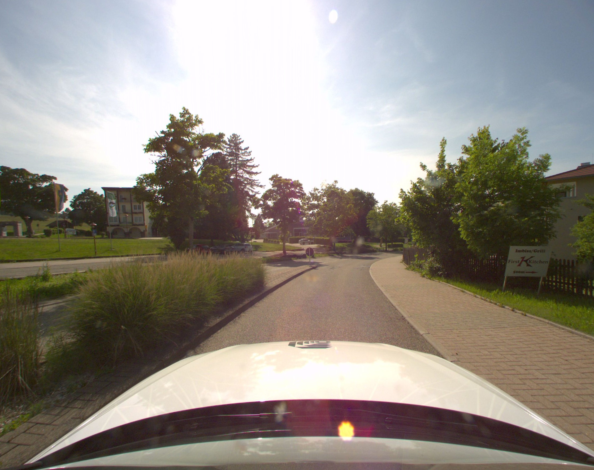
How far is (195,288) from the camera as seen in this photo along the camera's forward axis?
14.5 ft

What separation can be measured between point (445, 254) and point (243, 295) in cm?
770

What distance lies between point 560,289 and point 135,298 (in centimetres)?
1075

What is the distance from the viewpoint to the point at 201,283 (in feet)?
15.4

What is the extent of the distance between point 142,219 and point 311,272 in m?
66.4

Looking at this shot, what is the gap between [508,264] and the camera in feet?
21.1

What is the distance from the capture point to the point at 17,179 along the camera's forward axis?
2594 inches

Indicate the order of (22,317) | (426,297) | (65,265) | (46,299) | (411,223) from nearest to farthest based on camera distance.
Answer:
1. (22,317)
2. (46,299)
3. (426,297)
4. (411,223)
5. (65,265)

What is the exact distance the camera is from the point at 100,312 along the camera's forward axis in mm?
3208

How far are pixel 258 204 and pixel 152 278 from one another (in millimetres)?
25964

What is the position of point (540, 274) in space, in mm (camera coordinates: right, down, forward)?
(6292, 1013, 6373)

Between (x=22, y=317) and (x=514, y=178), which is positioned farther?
(x=514, y=178)

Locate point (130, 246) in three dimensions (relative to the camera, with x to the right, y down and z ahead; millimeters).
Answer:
(-22152, 1622, 35230)

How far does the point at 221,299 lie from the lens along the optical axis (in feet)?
18.4

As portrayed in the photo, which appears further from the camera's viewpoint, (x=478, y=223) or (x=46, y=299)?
(x=478, y=223)

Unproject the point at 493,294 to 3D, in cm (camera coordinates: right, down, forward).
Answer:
(487, 146, 615)

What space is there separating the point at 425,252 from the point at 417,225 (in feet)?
4.27

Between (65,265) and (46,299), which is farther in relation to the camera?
(65,265)

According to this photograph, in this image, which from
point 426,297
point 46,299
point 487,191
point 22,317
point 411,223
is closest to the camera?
point 22,317

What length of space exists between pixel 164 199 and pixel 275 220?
660 inches

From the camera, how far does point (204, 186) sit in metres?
15.3

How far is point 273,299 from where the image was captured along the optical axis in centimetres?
720

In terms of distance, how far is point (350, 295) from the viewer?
7528 millimetres
